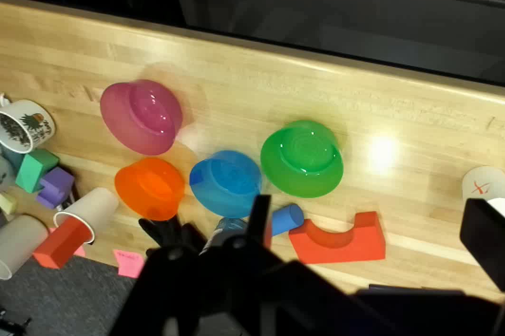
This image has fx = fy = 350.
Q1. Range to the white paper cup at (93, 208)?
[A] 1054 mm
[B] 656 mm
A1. B

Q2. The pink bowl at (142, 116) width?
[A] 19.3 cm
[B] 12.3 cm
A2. B

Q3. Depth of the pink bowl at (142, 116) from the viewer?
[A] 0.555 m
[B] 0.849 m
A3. A

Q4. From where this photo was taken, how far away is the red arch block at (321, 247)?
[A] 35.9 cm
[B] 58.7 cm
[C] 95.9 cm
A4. B

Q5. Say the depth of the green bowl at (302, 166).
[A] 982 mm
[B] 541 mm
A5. B

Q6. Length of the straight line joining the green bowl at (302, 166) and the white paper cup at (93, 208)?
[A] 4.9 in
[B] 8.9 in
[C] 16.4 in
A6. C

